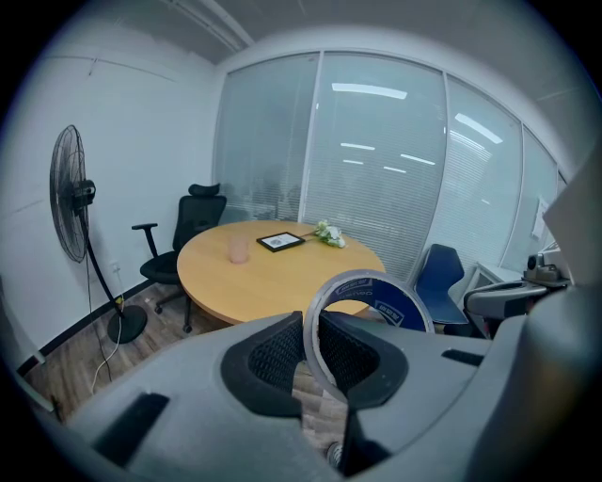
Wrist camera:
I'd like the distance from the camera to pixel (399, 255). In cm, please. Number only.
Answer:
106.5
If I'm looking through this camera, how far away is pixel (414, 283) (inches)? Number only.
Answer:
41.2
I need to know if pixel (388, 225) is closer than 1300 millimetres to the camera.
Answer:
Yes.
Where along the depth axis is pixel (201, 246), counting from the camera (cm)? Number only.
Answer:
56.2
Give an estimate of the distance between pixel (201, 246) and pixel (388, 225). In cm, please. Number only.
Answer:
122.8
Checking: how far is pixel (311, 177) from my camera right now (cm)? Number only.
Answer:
108.0
